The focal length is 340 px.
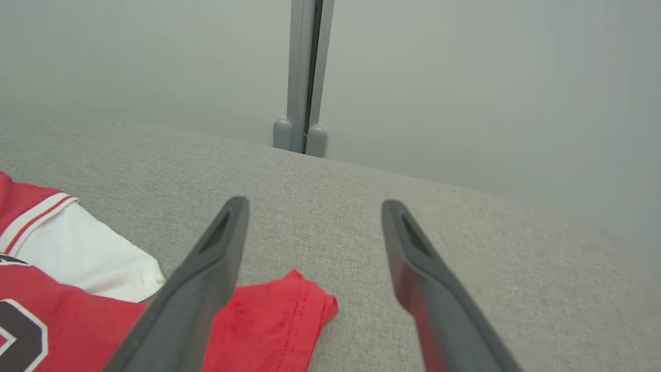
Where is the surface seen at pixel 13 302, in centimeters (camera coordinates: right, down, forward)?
(-17.4, 6.4, 17.3)

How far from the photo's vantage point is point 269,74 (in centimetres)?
61.2

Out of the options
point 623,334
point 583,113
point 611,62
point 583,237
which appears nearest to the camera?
point 623,334

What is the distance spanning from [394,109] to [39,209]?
518mm

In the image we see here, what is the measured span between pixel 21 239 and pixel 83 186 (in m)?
0.074

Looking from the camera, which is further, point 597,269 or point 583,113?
point 583,113

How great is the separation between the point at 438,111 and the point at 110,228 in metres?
0.519

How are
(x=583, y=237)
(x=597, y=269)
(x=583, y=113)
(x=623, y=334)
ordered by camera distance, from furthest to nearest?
(x=583, y=113), (x=583, y=237), (x=597, y=269), (x=623, y=334)

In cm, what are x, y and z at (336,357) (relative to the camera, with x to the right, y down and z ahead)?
(0.4, 11.0, 21.4)

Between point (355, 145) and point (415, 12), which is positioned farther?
point (355, 145)

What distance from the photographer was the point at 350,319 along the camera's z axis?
0.235 meters

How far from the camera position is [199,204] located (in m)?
0.296

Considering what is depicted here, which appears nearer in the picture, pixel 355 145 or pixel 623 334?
pixel 623 334

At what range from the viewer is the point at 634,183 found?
601 millimetres

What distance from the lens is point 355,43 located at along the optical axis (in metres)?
0.549

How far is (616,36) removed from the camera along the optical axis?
0.469m

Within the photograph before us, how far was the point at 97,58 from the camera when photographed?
653 millimetres

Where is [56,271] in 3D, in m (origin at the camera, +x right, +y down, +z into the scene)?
(-0.189, 0.059, 0.222)

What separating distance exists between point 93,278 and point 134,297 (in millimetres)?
31

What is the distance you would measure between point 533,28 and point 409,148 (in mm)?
267

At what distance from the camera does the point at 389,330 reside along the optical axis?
234 millimetres

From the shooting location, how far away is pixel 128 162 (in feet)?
1.084

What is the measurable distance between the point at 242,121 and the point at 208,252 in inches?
25.23
